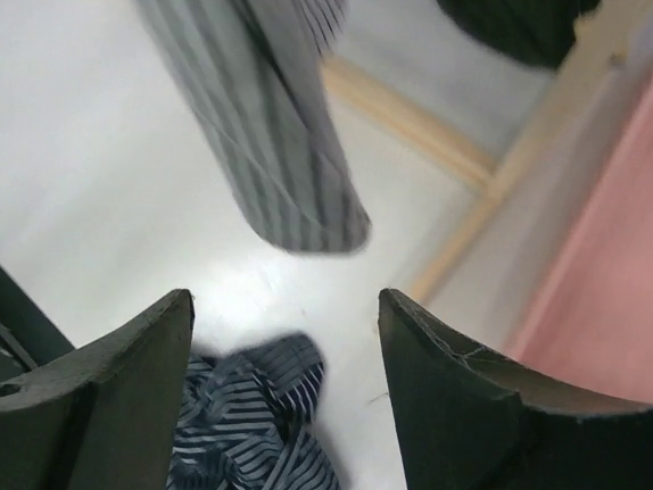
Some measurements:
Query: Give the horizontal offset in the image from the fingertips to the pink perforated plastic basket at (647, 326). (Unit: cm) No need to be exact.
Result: 24 right
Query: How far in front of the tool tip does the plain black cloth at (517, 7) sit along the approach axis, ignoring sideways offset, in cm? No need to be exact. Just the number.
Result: 26
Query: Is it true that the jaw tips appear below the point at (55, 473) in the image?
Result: no
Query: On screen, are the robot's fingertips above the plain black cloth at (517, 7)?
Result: no
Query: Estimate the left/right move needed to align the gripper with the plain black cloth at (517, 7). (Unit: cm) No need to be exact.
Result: 16 right
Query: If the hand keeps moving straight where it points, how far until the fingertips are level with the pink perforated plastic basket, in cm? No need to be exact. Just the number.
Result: 8
